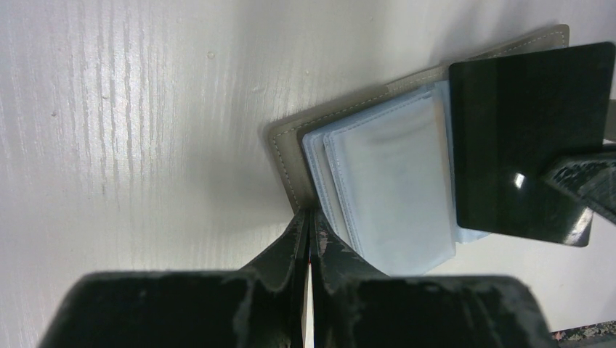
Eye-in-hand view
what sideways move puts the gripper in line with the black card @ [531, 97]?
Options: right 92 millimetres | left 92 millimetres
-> right 92 millimetres
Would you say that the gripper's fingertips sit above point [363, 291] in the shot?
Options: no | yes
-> yes
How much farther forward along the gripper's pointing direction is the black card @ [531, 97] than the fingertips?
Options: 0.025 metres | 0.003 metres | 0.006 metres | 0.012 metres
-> 0.025 metres
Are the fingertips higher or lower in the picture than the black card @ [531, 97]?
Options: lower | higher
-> lower
